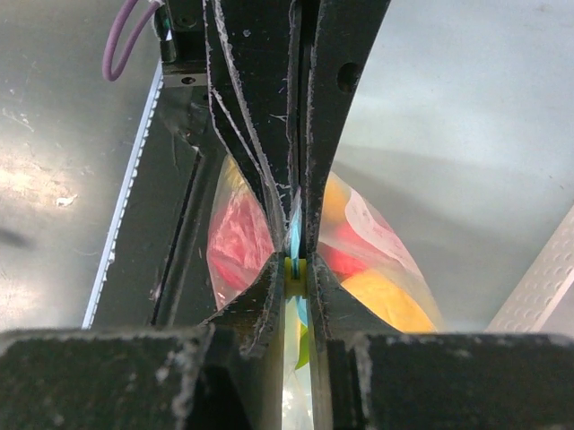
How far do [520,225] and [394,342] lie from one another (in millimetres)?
404

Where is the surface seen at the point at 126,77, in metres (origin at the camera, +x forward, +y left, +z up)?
(0.413, 0.170, 0.146)

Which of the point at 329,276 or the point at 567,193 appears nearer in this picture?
the point at 329,276

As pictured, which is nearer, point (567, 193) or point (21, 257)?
point (567, 193)

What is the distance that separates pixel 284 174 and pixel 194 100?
0.304m

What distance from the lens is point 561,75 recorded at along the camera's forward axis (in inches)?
15.11

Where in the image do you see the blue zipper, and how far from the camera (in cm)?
[295,235], 14.4 cm

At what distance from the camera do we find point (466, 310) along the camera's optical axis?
36.7cm

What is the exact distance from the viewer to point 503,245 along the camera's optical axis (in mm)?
371

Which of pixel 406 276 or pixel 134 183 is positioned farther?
pixel 134 183

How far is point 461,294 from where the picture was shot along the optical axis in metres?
0.369

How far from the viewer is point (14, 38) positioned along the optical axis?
42.8 cm

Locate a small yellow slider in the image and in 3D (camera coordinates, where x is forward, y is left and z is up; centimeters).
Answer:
[295, 271], at (13.5, -0.3, -2.0)

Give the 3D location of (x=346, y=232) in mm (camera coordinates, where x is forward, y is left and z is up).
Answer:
(221, -34, -10)

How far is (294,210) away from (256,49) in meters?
0.057

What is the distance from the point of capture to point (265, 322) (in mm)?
82

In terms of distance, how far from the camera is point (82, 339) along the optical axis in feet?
0.114

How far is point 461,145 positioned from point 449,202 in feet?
0.194

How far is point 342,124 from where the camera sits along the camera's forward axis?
0.127 m
